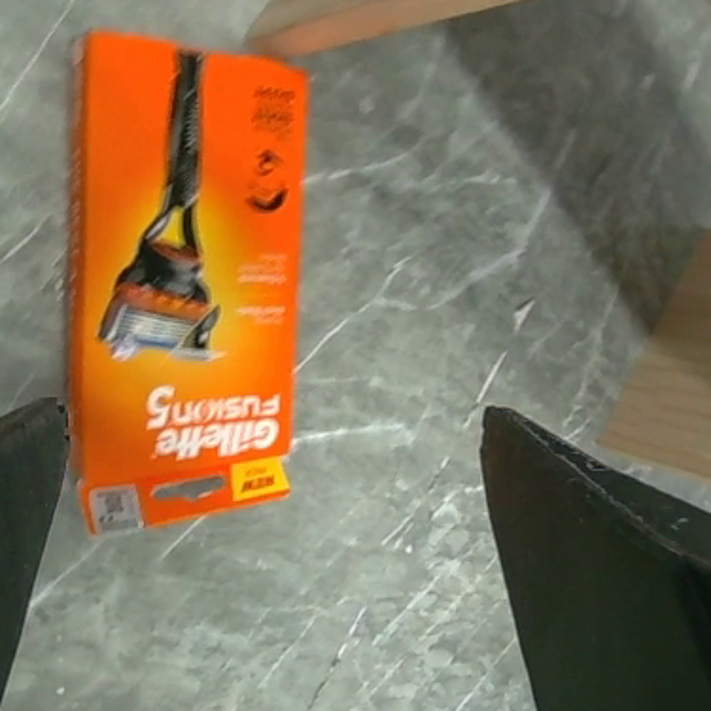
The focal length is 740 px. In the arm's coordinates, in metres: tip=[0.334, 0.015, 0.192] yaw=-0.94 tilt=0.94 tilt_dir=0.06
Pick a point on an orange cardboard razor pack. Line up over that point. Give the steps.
Orange cardboard razor pack: pixel (188, 142)
Spot straight below the gripper: (19, 325)
Gap right in the image ≈ 0.062 m
Gap up in the image ≈ 0.073 m
Image right, in the arm's axes = (cos(yaw), sin(yaw)) = (cos(-0.94), sin(-0.94)) = (0.590, -0.808)
Image up, in the arm's axes = (-sin(yaw), cos(yaw)) = (0.808, 0.590)
Move = gap right · image right + gap up · image up = 0.062 · (0.590, -0.808) + 0.073 · (0.808, 0.590) = (0.096, -0.007) m
Goal = tip + move = (0.334, 0.015) + (0.096, -0.007) = (0.430, 0.008) m
Length of the move = √(0.096² + (-0.007)²) = 0.096 m
Lined up already (within 0.02 m)? 0.096 ≥ 0.02, so no
